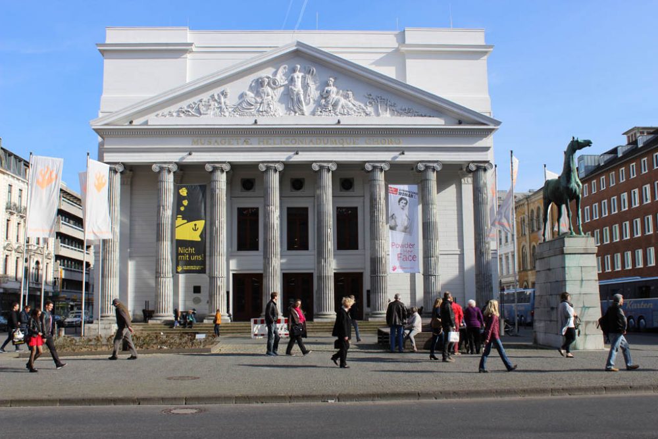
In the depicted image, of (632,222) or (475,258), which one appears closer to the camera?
(475,258)

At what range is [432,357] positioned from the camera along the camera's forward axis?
771 inches

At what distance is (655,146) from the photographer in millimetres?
60188

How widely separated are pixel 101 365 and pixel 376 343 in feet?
35.1

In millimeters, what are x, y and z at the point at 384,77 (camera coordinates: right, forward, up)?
(3150, 39938, 8015)

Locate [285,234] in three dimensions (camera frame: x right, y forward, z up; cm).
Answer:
(-265, 4262, -92)

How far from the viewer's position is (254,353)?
22.9m

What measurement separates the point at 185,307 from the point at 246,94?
13018 millimetres

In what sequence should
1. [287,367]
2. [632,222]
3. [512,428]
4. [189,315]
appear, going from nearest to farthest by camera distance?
[512,428] → [287,367] → [189,315] → [632,222]

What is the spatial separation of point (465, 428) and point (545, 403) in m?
3.16

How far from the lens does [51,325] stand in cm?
1881

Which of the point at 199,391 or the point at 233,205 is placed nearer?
the point at 199,391

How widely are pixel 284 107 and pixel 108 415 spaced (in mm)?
30442

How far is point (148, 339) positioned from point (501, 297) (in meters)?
39.3

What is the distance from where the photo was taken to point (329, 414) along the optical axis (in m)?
11.3

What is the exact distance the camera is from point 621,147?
2817 inches

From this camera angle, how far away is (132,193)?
42125mm

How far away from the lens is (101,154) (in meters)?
43.9

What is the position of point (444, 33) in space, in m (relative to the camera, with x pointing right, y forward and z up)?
(7.48, 45.69, 12.03)

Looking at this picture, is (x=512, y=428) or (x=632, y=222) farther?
(x=632, y=222)

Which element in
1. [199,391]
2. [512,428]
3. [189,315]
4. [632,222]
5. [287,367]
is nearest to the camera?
[512,428]

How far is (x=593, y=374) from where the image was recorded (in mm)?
15680

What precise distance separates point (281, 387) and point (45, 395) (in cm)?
446
